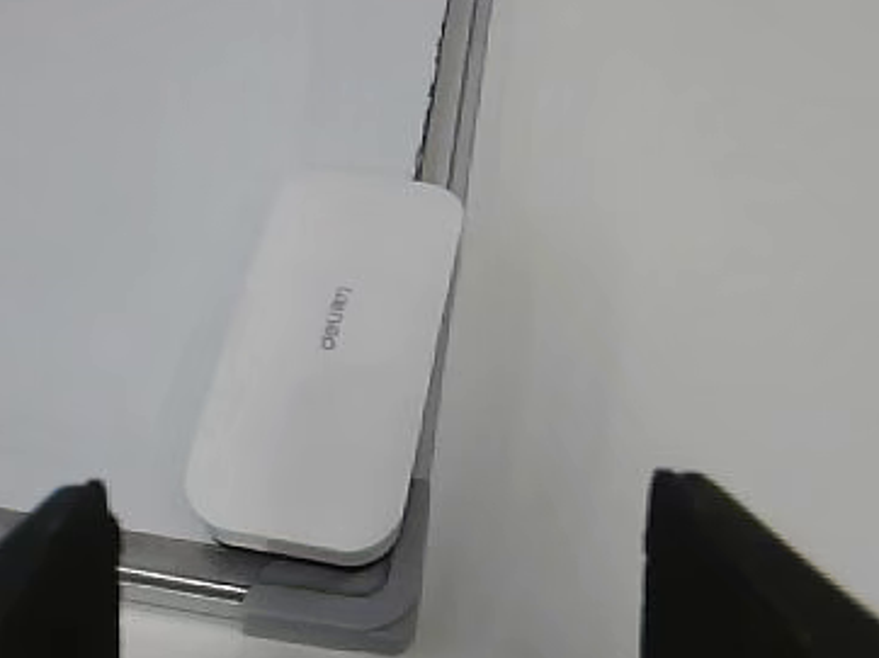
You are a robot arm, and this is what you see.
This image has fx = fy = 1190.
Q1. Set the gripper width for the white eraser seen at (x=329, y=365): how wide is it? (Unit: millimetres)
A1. 62

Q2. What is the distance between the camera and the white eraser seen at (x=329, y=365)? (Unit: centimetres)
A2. 34.3

